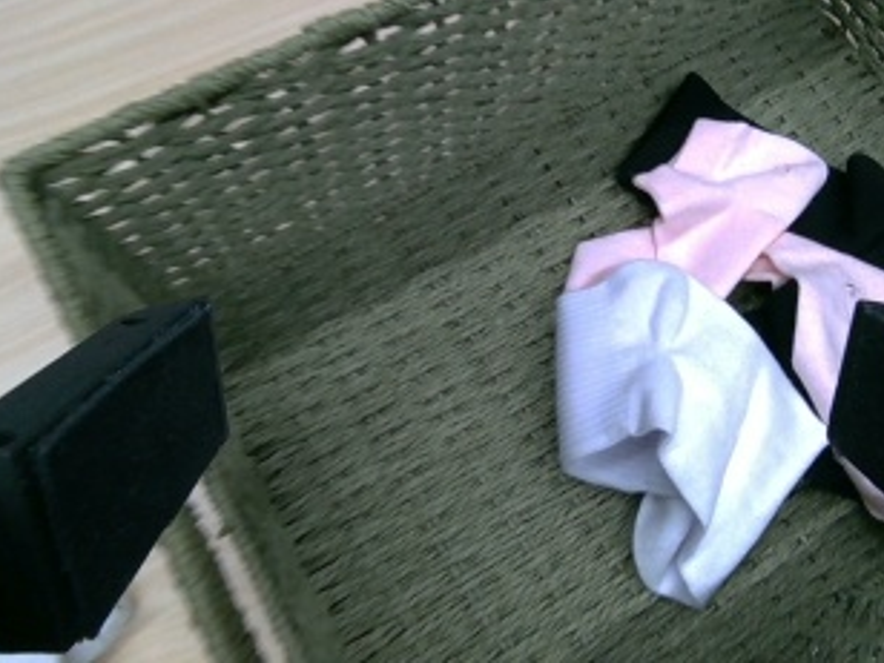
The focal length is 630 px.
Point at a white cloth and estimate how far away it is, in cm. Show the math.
Position in the image: (690, 426)
Endpoints: (579, 290), (756, 534)
Apparent size = sqrt((756 - 579)^2 + (534 - 290)^2) = 301 px
Actual size ≈ 11.8 cm
Depth = focal length * actual size / apparent size = 630 * 11.8 / 301 = 24.7 cm
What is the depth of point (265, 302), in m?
0.277
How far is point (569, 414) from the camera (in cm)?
24.8
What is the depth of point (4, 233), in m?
0.286
